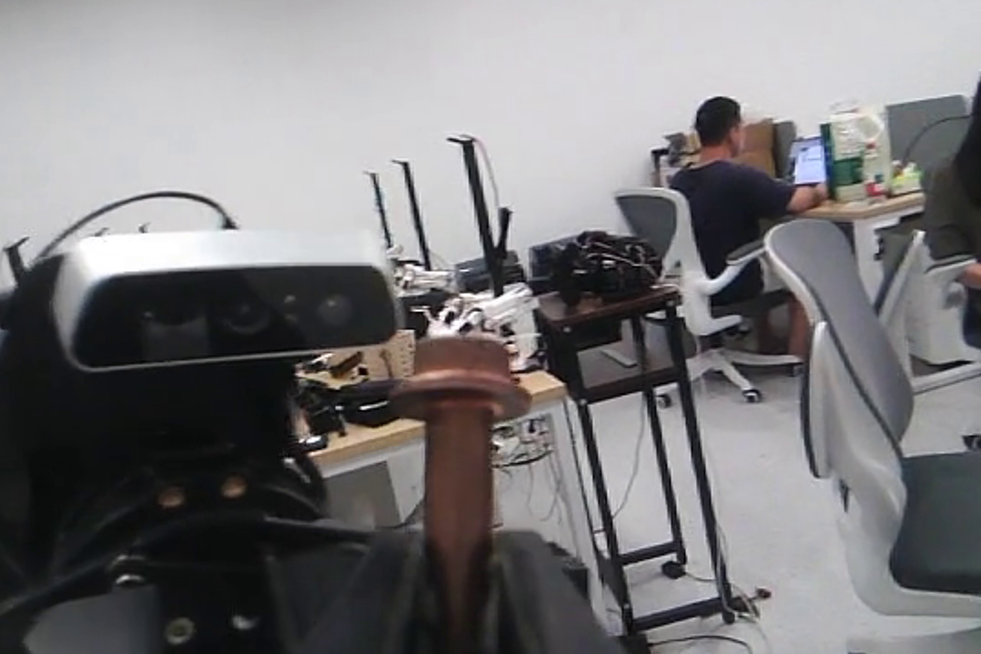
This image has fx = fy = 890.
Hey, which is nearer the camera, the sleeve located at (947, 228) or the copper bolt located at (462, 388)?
copper bolt
